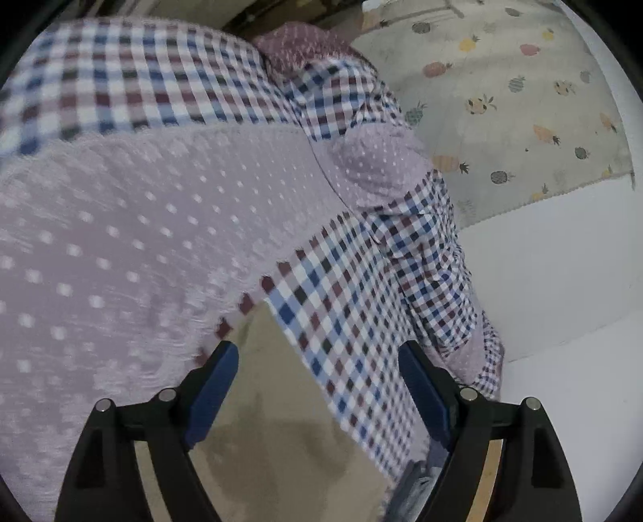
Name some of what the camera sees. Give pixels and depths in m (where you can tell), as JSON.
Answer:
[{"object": "flat khaki cotton garment", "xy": [281, 434], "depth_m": 0.246}, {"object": "lilac dotted lace panel", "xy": [161, 225]}]

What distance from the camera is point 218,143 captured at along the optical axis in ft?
0.977

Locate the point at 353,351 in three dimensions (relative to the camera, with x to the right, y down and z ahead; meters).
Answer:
(0.073, 0.140, 0.466)

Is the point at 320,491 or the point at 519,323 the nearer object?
the point at 320,491

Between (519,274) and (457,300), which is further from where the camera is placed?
(519,274)

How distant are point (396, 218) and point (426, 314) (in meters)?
0.352

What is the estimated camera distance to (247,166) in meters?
0.344

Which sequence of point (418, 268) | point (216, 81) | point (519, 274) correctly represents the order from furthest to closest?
point (519, 274)
point (418, 268)
point (216, 81)

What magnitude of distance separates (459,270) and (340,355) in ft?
2.041

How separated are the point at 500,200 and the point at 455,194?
250 millimetres

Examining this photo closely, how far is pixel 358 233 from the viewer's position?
2.047 ft

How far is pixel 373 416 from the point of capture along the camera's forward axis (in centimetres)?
46.7

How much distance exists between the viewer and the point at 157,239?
0.667ft

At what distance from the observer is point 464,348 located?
2.809ft

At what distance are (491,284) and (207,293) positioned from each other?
4.639ft

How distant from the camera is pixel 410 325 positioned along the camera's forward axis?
82.0 cm

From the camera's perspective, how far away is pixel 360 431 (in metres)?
0.413

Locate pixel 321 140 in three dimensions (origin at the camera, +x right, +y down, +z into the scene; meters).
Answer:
(0.013, -0.364, 0.578)
